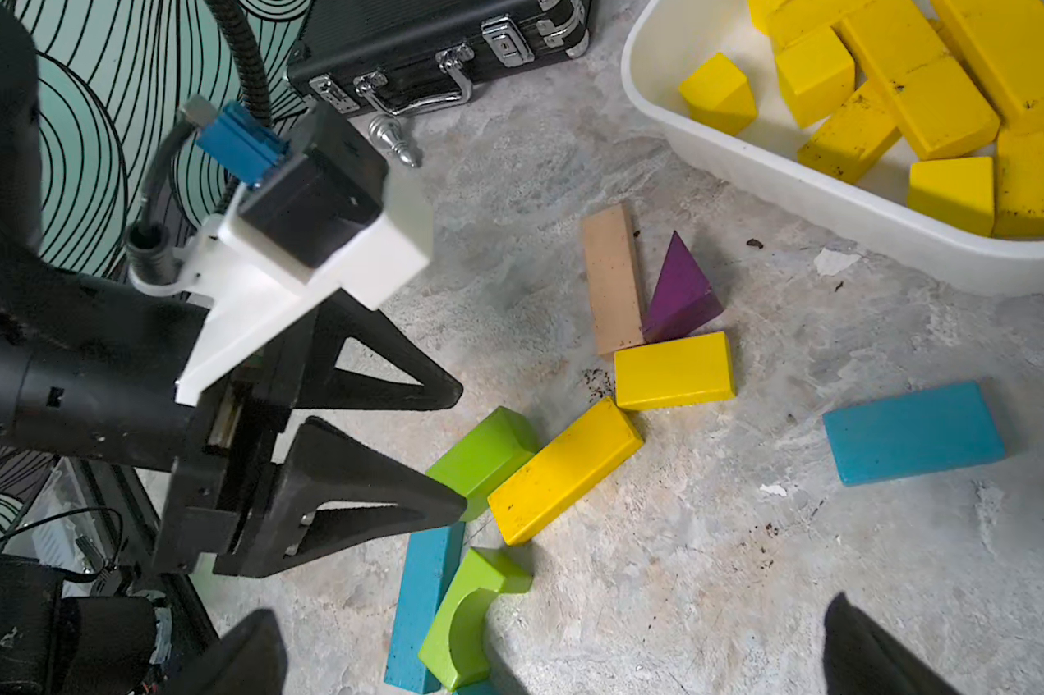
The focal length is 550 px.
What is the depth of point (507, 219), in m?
0.405
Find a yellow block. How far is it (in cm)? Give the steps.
Pixel: (600, 441)
Edges: (499, 526), (627, 417)
Span in pixels = √((627 − 499)² + (526 − 417)²) = 168 px
Physical span ≈ 9.1 cm
Distance = focal length × physical span ÷ span in pixels = 550 × 9.1 ÷ 168 = 29.8 cm
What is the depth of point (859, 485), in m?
0.243
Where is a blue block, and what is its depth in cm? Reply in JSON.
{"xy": [928, 431], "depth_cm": 23.0}
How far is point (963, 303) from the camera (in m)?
0.252
